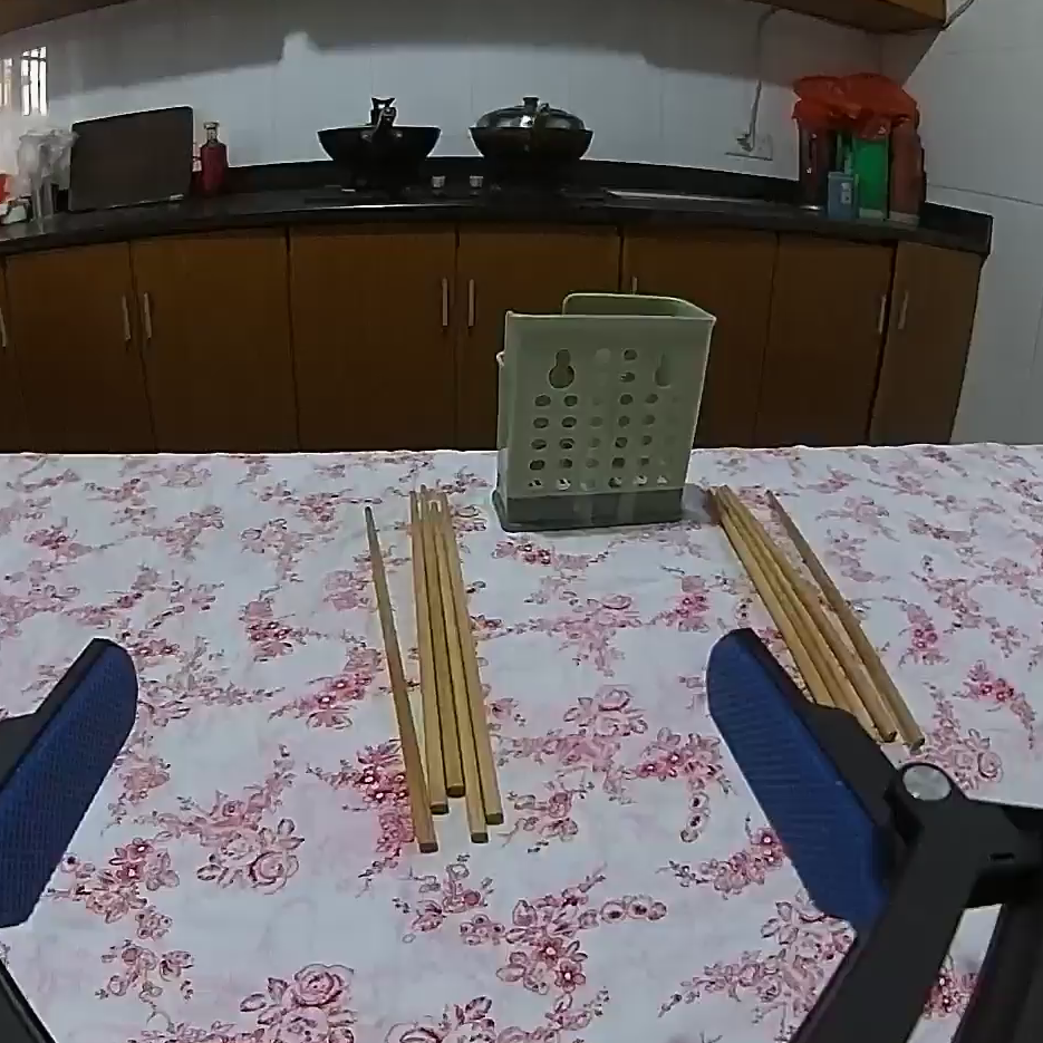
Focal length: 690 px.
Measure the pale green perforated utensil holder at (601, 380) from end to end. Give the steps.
Actual size ~ 15.7 cm
Edges: (600, 525), (608, 294)
Apparent size = sqrt((608 - 600)**2 + (525 - 294)**2) = 231 px
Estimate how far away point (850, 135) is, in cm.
170.9
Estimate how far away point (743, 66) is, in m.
1.815
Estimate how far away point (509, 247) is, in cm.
150.9
